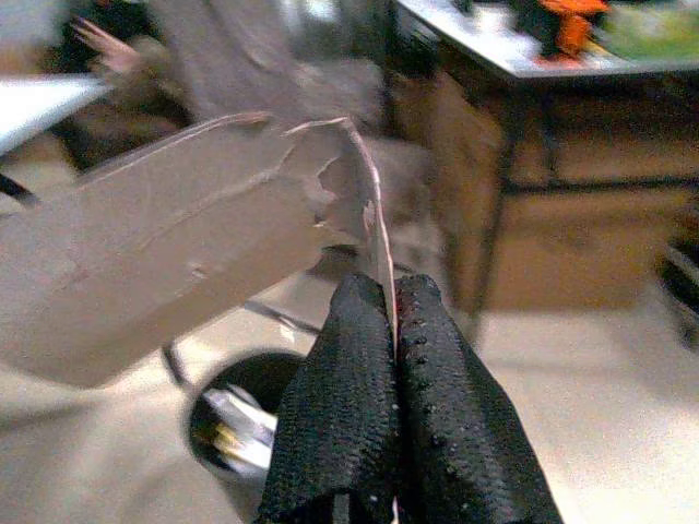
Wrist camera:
camera-to-point <468, 37> distance	91 cm.
camera-to-point <314, 393> distance	6 cm.
camera-to-point <694, 204> distance	95 cm.
camera-to-point <497, 30> distance	94 cm.
camera-to-point <688, 206> distance	95 cm.
camera-to-point <434, 298> distance	8 cm.
est. distance point <694, 204> to point <434, 298>	114 cm.
camera range to point <480, 24>	95 cm.
